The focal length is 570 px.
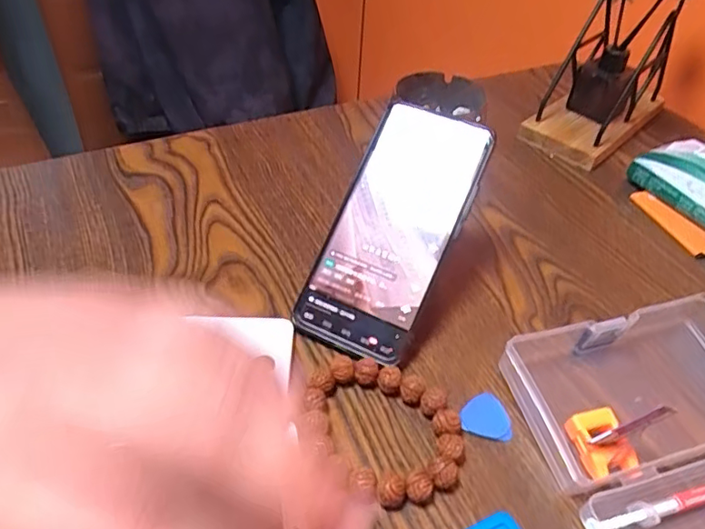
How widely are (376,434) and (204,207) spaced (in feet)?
0.77

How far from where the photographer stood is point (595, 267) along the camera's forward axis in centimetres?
42.3

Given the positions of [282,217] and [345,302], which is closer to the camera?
[345,302]

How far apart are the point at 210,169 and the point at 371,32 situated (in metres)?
0.86

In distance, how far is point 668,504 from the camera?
0.27m

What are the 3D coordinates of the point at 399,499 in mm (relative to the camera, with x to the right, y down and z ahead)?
(23, 115, 278)

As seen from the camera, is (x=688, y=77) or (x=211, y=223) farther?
(x=688, y=77)

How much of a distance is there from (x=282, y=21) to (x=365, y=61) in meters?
0.35

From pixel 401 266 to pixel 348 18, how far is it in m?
0.95

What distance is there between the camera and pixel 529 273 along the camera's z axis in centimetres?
41.6

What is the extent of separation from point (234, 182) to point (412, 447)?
0.898ft

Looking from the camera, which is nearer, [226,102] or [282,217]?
[282,217]

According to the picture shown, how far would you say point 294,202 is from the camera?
45.7 centimetres

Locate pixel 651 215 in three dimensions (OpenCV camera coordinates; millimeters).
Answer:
(251, -41, 475)

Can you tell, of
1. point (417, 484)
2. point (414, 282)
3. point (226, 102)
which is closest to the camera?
point (417, 484)

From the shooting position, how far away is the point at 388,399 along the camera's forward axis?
0.33 m

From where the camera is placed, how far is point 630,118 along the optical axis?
55.8cm

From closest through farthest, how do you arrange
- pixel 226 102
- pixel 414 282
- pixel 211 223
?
pixel 414 282, pixel 211 223, pixel 226 102

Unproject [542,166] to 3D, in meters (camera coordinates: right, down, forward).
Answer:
(0.176, -0.090, 0.522)

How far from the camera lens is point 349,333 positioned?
13.69 inches

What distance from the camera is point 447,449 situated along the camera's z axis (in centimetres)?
29.2

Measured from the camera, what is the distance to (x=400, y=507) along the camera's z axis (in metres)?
0.28

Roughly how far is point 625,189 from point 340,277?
11.81 inches
